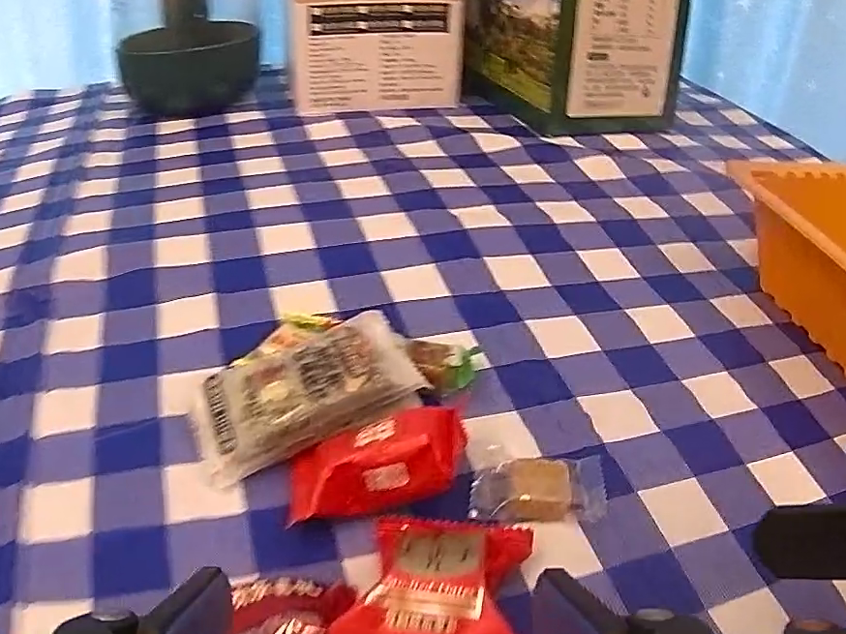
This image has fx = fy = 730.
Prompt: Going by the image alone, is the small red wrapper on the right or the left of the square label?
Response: Left.

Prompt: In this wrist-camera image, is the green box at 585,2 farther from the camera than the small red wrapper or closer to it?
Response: Farther.

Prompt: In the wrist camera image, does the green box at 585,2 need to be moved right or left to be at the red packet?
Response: Left.

